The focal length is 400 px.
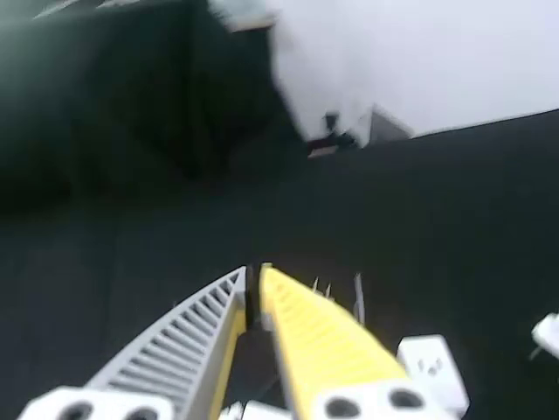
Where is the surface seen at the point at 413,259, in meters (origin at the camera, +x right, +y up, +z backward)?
(0.124, -0.047, -0.344)

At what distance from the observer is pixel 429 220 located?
381 mm

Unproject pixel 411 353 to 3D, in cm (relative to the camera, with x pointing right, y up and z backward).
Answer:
(9.6, -10.1, -27.0)

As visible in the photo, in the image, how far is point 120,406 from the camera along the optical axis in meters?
0.068

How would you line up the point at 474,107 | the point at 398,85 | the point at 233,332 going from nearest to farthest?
1. the point at 233,332
2. the point at 474,107
3. the point at 398,85

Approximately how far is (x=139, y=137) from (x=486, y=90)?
865 mm

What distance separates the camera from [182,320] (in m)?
0.096

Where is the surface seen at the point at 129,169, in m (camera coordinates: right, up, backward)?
(-0.174, 0.044, -0.494)

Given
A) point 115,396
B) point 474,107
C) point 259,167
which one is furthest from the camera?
point 474,107

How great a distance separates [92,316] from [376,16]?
4.082 feet

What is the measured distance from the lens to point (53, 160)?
474mm

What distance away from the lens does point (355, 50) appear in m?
1.388

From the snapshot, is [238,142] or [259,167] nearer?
[259,167]

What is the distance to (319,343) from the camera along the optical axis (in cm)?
9.0

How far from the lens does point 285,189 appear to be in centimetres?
43.4

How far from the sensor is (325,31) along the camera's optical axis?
148.5 cm

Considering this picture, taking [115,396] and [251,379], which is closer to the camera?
[115,396]

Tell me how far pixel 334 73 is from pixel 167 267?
1353 mm

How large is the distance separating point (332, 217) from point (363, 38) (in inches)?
44.63

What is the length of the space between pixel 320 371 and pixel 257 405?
19.8 cm

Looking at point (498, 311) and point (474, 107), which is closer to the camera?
point (498, 311)

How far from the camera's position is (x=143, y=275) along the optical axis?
35.2cm

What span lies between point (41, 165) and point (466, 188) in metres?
0.480
